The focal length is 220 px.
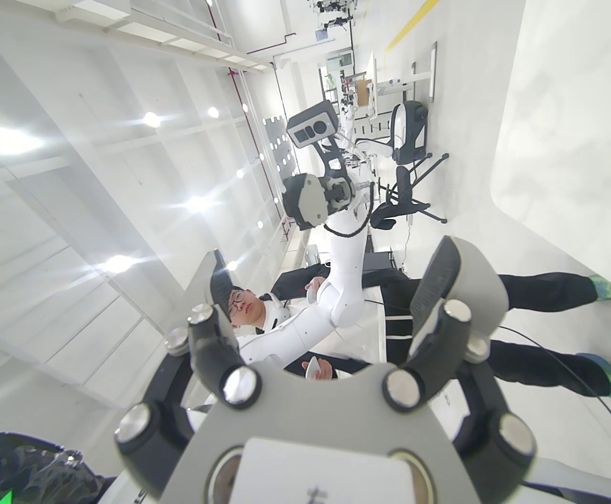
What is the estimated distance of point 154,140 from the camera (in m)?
3.318

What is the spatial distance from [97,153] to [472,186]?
420.2 cm

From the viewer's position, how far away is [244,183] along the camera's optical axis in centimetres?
520.1

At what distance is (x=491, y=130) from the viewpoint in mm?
1411

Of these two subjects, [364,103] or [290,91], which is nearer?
[364,103]

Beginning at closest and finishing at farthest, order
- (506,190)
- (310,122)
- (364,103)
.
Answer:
(310,122) < (506,190) < (364,103)

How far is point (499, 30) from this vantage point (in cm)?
123.8

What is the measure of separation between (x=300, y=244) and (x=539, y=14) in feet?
21.213

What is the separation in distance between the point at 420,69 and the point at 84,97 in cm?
408.5

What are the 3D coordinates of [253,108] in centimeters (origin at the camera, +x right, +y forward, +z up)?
(-191.6, 576.8, 345.8)

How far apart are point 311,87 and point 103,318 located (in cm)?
668.7

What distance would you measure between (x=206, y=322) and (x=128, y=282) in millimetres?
3901

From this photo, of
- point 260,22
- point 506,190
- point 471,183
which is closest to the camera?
point 506,190

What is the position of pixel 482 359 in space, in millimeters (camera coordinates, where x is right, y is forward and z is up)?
(50, 67, -39)

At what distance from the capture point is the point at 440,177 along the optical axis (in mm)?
2269

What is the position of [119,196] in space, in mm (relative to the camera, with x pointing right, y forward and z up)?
(-2726, 2837, 523)

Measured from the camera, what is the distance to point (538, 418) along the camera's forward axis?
1247 millimetres

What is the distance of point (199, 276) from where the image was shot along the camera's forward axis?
9.5 cm

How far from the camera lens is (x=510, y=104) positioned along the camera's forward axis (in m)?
0.316

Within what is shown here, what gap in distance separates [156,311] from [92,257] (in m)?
1.111

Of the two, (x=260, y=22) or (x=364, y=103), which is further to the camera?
(x=260, y=22)

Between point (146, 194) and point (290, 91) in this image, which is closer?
point (146, 194)

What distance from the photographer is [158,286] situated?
3.239 metres
